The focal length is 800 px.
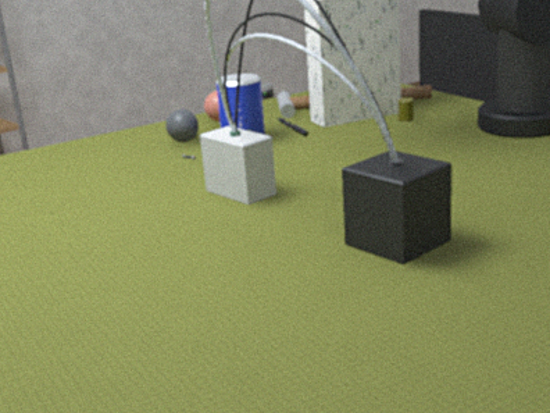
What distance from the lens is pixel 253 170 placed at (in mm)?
1079

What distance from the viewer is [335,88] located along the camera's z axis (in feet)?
4.639

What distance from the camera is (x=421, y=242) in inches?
34.94

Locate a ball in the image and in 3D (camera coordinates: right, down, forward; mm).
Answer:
(182, 125), at (-157, -137, 1371)

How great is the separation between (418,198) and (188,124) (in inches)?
23.84

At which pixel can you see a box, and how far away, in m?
(368, 47), 1.416 m

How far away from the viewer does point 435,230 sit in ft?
2.952

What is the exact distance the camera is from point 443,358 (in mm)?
696

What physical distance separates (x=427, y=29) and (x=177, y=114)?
709 mm

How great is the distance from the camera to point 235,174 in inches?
42.87

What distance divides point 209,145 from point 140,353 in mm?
436

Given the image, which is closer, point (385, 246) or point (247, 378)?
point (247, 378)

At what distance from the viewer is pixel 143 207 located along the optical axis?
1110 millimetres

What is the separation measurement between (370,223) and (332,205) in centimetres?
17.5

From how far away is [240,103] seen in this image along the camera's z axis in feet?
4.329

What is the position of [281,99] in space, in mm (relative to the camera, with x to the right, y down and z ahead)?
(12, -205, 1550)

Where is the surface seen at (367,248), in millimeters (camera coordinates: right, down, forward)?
(105, 47, 910)
